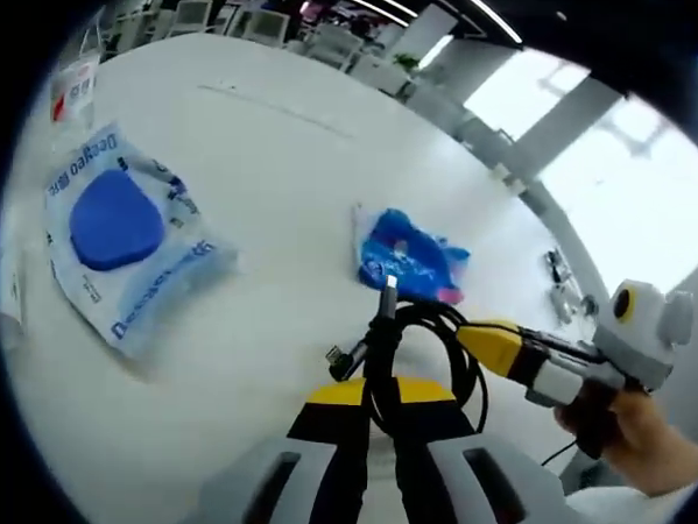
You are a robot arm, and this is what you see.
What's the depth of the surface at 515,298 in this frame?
Somewhere near 360mm.
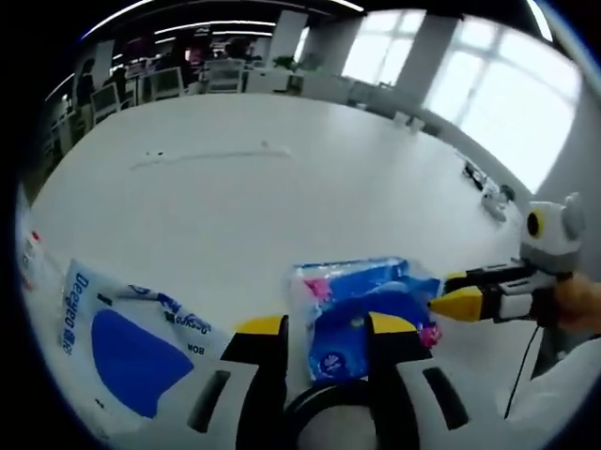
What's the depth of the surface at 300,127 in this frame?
Somewhere near 436mm.
